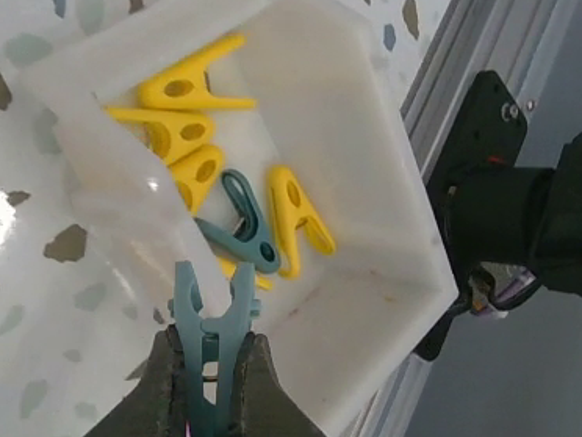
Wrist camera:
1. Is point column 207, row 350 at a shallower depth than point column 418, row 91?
Yes
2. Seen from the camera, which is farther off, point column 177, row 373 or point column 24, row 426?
Point column 24, row 426
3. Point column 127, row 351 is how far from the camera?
27.2 centimeters
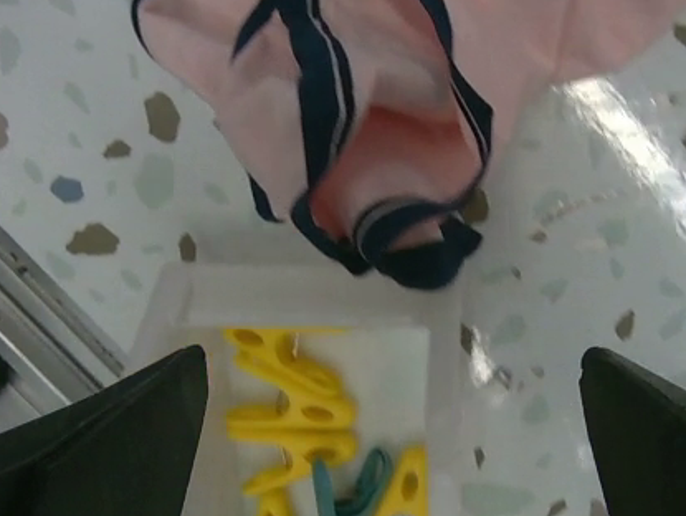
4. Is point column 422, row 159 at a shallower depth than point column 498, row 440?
Yes
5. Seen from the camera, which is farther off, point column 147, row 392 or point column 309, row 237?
Point column 309, row 237
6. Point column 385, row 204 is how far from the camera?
18.5 centimeters
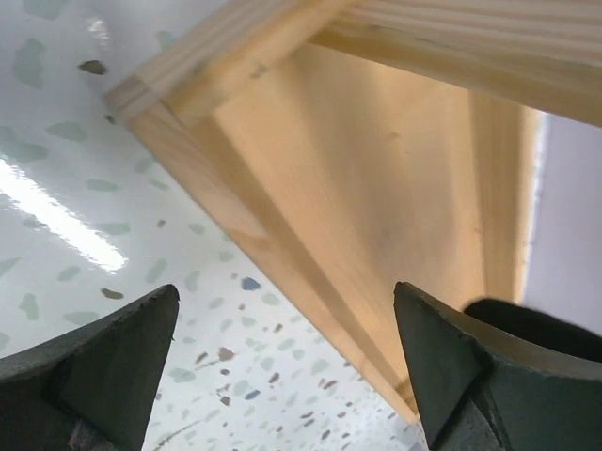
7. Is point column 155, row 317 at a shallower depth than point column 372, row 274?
Yes
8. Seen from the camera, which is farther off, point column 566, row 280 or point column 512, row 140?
Point column 566, row 280
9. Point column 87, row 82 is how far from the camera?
16.2 centimeters
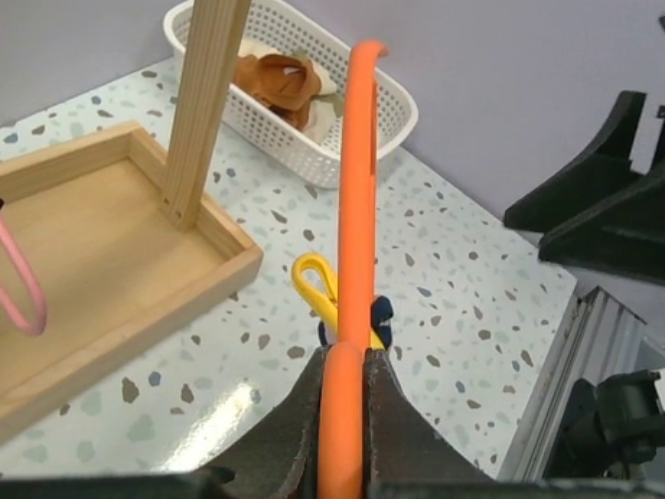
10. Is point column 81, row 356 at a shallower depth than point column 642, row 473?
Yes
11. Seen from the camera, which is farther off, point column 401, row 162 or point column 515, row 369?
Point column 401, row 162
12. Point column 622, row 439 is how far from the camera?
57.4 centimeters
